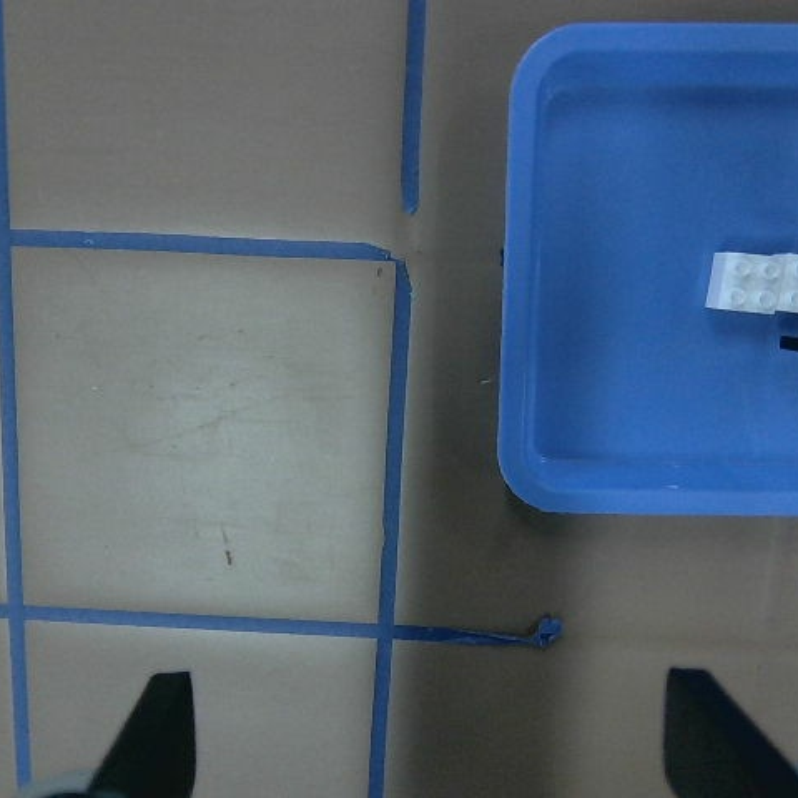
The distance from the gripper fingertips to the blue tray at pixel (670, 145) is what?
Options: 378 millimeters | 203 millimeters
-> 378 millimeters
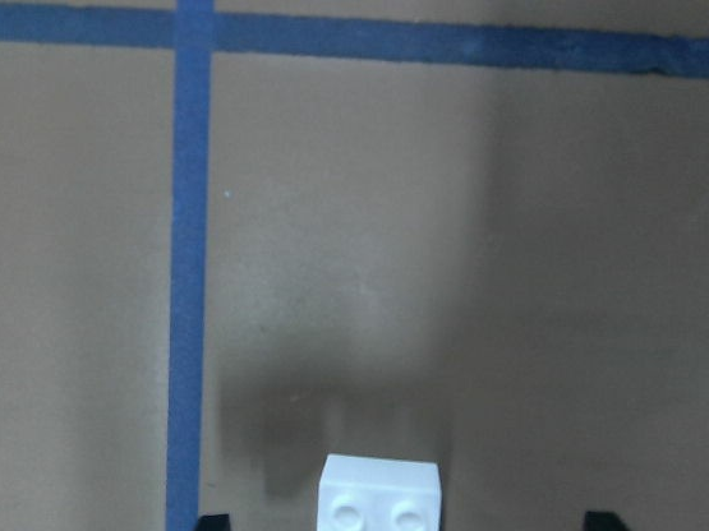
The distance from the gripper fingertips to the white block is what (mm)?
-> 11 millimeters
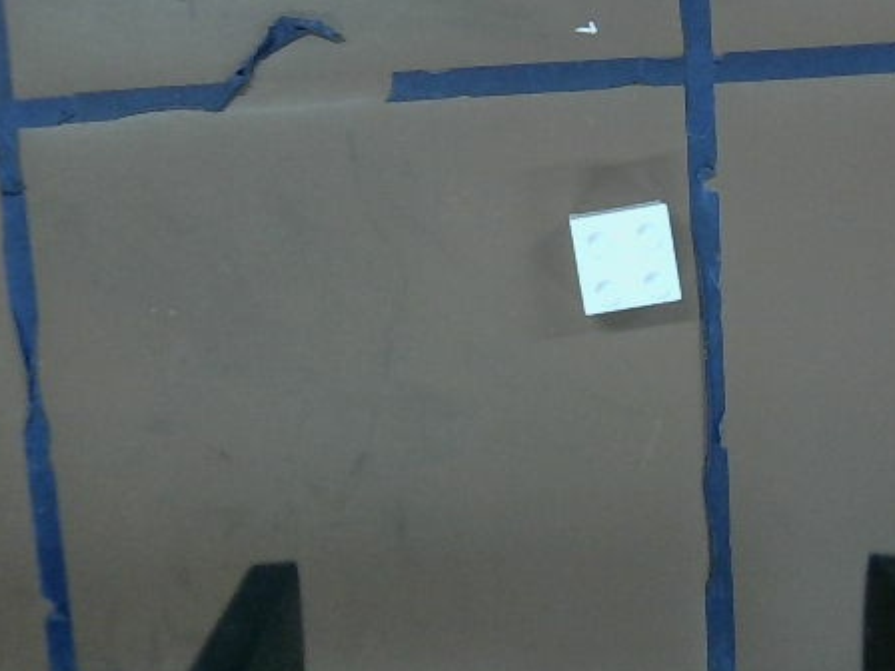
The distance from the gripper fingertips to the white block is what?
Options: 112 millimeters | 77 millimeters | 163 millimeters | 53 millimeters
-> 163 millimeters
